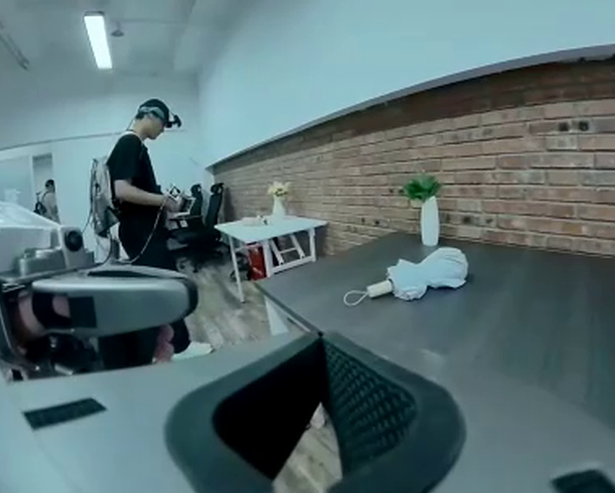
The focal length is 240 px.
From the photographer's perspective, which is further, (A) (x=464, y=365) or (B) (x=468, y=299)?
(B) (x=468, y=299)

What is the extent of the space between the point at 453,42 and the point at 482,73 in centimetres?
16.1

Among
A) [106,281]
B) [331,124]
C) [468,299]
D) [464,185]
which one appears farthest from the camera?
[331,124]

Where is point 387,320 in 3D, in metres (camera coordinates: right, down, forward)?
(0.178, 0.171, 0.537)

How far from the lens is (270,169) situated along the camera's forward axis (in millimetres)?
2268

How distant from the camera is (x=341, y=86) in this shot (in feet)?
3.72

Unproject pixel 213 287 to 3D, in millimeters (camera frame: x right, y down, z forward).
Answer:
(-1044, 472, 2667)

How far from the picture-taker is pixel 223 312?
2152 millimetres

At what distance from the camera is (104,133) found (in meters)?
3.04

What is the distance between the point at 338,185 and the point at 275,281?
94.0cm

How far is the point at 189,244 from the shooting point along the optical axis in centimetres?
355.3

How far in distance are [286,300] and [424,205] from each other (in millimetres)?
665

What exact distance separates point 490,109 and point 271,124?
1570 millimetres

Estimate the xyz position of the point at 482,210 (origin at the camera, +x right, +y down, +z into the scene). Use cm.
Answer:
(71.9, -13.4, 86.0)

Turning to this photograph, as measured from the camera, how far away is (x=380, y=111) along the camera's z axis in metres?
1.13

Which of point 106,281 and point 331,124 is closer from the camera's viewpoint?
point 106,281

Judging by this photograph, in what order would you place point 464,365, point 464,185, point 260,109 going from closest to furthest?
point 464,365
point 464,185
point 260,109

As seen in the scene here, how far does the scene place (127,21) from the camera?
182.5 centimetres

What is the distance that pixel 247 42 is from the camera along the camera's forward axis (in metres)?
1.88

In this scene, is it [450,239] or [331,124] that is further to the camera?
[331,124]

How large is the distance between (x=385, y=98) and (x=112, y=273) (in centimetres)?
121.5

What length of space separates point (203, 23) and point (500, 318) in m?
3.82

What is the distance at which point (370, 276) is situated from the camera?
2.516 feet
